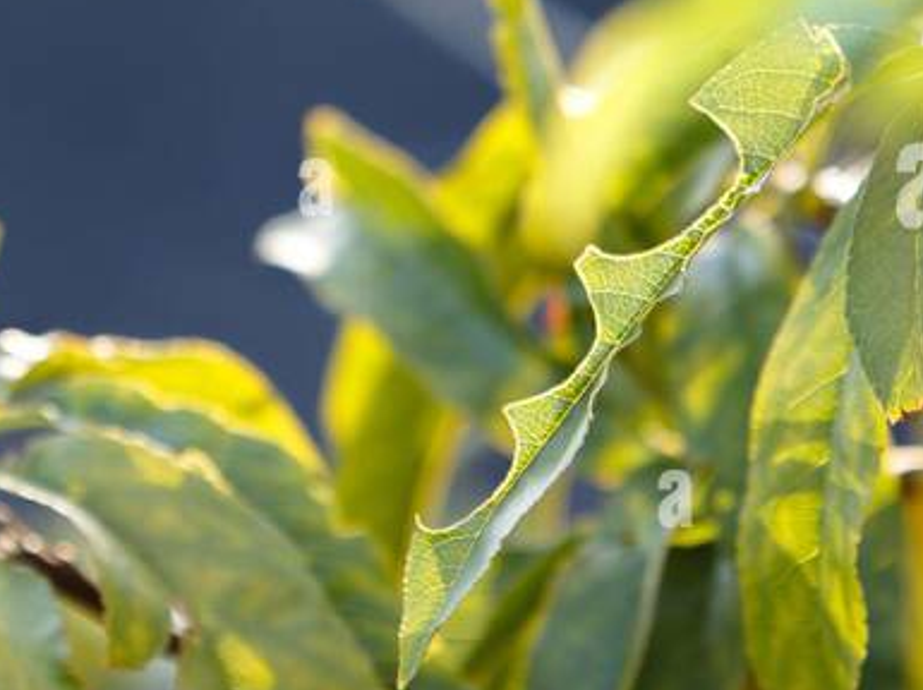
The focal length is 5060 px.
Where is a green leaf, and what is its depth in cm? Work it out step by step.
Pixel: (619, 312)
Edges: (399, 679), (818, 27)
Size in the image = √((818 − 399)² + (679 − 27)²) = 775 px
True size ≈ 10.7 cm
Depth = focal length × true size ÷ size in the image = 5060 × 10.7 ÷ 775 = 69.9 cm
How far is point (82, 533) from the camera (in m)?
0.817
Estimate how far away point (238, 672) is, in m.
0.818
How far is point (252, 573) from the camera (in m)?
0.814
